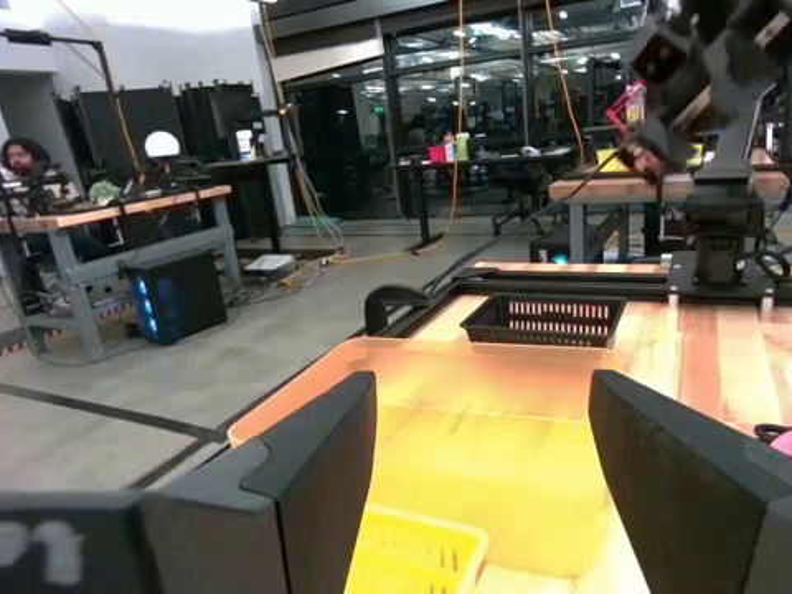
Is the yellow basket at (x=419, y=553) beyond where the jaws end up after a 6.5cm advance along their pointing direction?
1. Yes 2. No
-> 1
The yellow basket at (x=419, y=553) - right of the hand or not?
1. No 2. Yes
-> 1
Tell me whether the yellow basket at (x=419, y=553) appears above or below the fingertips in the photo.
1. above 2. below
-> 2
